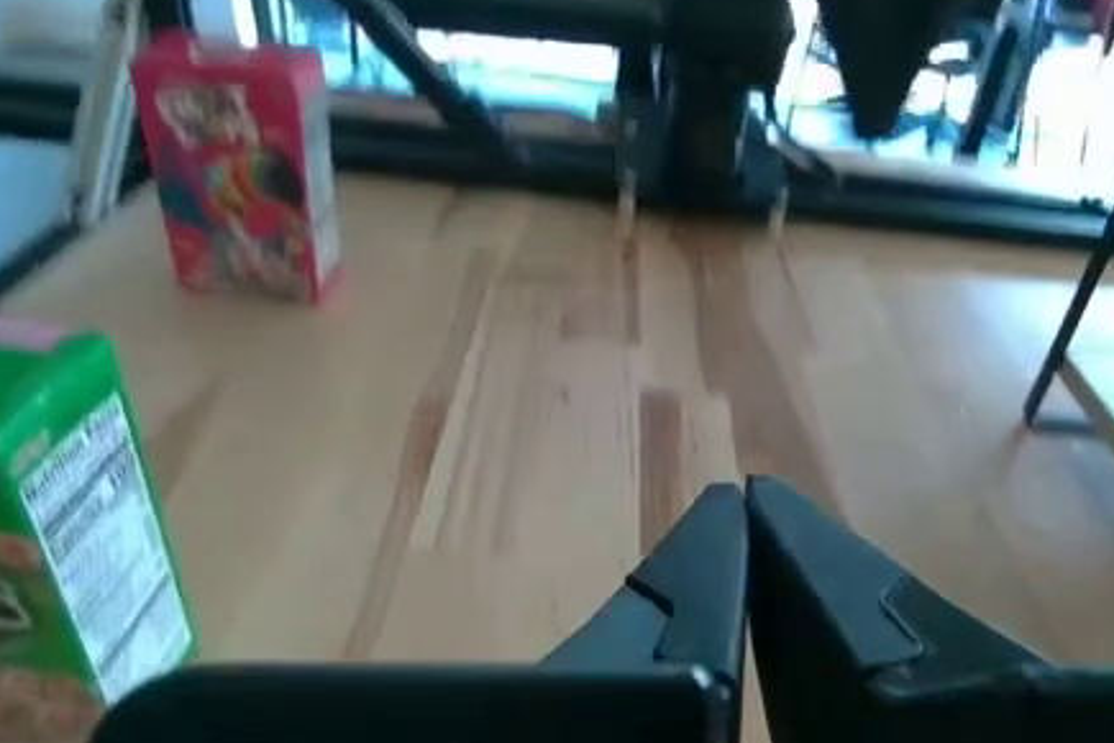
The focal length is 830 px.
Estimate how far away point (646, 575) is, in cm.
7.4
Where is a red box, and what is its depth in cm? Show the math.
Pixel: (229, 101)
Edge pixels: (226, 45), (246, 290)
Size in the image = √((246 - 226)² + (290 - 45)²) = 246 px
Physical size ≈ 12.1 cm
Depth = focal length × physical size / size in the image = 830 × 12.1 / 246 = 40.8 cm
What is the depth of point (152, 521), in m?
0.23
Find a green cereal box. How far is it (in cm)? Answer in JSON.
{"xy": [6, 587], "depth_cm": 18.6}
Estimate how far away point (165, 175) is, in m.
0.40
